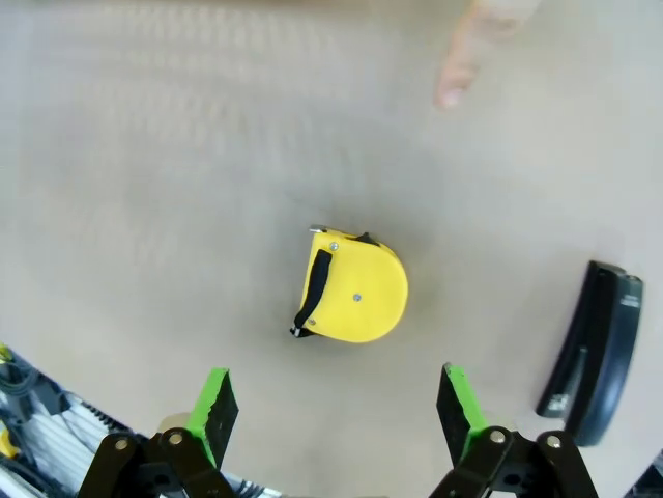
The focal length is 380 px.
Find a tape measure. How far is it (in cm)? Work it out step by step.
Position in the image: (353, 291)
Opposite edges: (305, 281), (407, 294)
Apparent size = √((407 - 305)² + (294 - 281)²) = 103 px
True size ≈ 5.6 cm
Depth = focal length · true size / apparent size = 380 · 5.6 / 103 = 20.7 cm
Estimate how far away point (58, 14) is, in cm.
19.4
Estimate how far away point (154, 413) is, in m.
0.26
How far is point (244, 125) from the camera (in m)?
0.21
